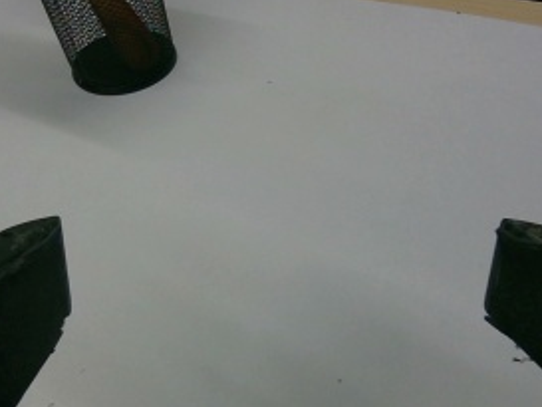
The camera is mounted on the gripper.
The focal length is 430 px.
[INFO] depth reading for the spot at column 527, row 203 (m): 0.239
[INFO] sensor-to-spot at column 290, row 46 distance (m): 0.342
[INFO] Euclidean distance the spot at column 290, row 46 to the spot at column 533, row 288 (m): 0.296
